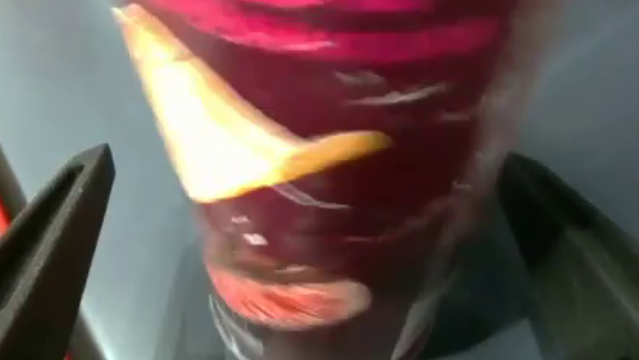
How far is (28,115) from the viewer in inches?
8.65

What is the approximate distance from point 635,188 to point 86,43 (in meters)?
0.263

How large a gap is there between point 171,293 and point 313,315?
7.4 cm

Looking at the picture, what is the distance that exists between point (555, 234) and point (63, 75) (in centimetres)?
23.4

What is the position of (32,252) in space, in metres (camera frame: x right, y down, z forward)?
(-0.050, 0.013, 0.082)

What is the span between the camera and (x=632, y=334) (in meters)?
0.079

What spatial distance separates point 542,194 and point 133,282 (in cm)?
12.9

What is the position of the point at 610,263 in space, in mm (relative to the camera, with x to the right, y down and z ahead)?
(49, 14, 88)

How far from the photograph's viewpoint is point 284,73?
64mm

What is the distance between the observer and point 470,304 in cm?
15.9

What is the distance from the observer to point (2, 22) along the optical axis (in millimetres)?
271

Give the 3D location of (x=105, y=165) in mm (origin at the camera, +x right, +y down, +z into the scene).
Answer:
(-50, -3, 110)

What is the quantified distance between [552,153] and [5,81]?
0.257m

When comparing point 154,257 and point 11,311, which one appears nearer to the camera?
point 11,311

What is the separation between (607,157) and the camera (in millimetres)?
201

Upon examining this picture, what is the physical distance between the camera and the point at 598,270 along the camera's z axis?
0.087 metres

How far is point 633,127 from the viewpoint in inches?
8.28

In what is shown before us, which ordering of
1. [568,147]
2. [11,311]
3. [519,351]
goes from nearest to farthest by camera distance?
[11,311]
[519,351]
[568,147]

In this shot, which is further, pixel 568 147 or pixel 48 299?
pixel 568 147

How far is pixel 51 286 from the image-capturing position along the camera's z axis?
80mm

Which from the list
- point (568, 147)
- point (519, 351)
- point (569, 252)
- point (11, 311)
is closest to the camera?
point (11, 311)

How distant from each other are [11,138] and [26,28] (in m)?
0.094

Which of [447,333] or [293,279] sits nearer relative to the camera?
[293,279]
